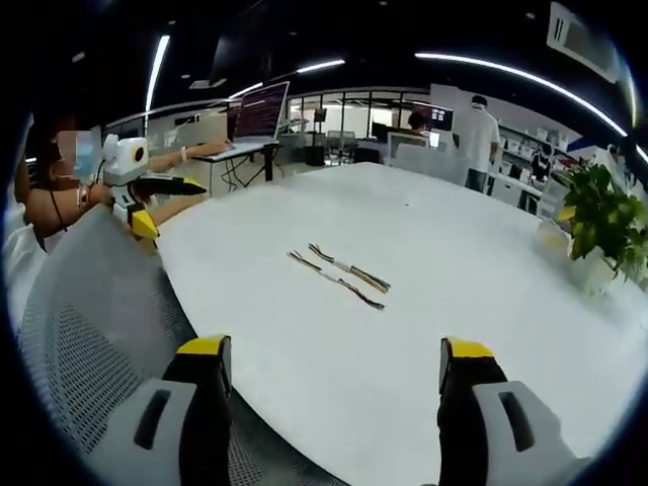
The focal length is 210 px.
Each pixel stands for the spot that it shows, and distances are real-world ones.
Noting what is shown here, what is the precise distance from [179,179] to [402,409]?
0.45 meters

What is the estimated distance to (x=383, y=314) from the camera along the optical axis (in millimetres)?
252

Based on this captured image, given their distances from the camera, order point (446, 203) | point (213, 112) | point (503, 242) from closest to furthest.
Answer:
point (503, 242)
point (446, 203)
point (213, 112)

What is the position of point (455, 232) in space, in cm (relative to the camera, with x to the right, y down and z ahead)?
(30.6, -3.6, 46.5)

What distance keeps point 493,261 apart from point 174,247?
671 mm

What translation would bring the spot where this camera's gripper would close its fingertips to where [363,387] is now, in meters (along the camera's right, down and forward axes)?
(0.020, 0.078, 0.042)

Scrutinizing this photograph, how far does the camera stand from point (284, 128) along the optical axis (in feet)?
16.31

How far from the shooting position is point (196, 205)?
1.871ft

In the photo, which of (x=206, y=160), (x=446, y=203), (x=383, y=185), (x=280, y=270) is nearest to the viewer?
(x=280, y=270)

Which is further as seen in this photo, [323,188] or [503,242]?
[323,188]

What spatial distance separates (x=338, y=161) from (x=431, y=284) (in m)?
5.08

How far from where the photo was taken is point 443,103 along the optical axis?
378.3cm

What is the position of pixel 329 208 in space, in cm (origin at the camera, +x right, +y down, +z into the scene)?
(-0.4, -10.0, 54.4)

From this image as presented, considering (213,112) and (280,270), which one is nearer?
(280,270)

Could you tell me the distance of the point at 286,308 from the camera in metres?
0.26

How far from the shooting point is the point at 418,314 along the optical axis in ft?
0.82

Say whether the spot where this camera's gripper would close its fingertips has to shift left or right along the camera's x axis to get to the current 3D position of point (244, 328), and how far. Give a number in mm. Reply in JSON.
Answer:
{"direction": "left", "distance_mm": 112}

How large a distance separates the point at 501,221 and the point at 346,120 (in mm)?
5729

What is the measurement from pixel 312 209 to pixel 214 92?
6408mm

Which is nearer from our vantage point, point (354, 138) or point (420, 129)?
point (420, 129)

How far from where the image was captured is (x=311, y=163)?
188.85 inches

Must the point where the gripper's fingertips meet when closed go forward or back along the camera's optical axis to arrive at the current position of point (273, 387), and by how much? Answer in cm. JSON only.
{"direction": "forward", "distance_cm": 3.8}

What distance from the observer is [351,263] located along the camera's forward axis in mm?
342

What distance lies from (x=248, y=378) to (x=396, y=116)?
19.312 feet

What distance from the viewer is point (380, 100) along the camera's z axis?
4.59 m

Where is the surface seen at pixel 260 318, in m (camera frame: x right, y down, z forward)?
(-0.085, 0.086, 0.238)

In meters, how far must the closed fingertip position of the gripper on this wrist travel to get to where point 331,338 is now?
0.10
